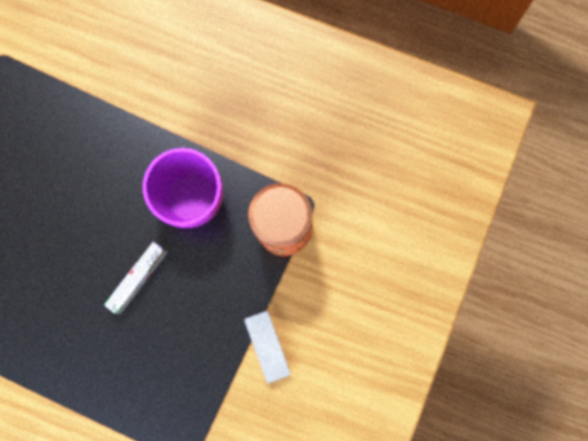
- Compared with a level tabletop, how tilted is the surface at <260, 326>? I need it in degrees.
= 0
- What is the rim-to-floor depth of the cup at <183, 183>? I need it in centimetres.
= 8.2
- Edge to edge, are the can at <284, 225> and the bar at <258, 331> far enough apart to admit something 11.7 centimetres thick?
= no
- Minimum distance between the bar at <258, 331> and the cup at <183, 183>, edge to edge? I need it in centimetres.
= 9.8
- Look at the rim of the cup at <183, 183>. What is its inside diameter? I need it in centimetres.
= 6.3
